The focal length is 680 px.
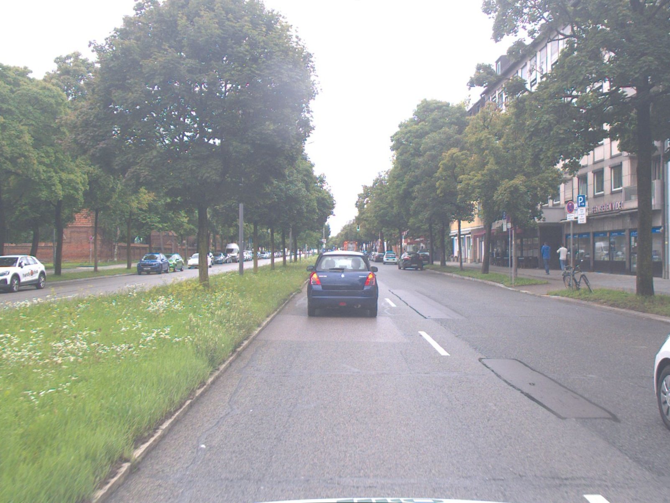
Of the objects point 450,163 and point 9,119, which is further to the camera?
point 450,163

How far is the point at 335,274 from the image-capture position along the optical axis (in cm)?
1512

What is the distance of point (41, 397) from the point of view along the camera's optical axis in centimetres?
551

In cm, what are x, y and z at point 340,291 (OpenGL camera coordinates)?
(13, -84, -1490)

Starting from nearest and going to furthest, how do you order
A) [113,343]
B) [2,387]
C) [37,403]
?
[37,403]
[2,387]
[113,343]

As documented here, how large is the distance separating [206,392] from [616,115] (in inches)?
618

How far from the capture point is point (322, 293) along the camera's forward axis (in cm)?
1508

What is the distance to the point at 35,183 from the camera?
108 ft

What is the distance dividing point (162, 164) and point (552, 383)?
13856 mm

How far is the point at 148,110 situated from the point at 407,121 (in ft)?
135

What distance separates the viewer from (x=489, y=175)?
104ft

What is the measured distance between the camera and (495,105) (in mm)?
38037

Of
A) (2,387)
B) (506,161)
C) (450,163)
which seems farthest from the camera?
(450,163)

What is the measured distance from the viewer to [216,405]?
6.75m

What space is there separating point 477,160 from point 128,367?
34433mm

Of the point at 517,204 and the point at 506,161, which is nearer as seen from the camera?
the point at 517,204

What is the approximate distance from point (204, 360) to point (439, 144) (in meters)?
41.1

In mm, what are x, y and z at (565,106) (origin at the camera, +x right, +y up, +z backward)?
(6042, 3611, -17520)

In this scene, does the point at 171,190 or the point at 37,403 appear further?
the point at 171,190

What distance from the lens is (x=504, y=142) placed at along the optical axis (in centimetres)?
3294

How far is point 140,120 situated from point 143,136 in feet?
11.0

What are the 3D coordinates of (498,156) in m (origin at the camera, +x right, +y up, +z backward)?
(7.83, 4.36, -32.23)

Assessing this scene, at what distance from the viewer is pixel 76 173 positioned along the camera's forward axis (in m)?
36.5
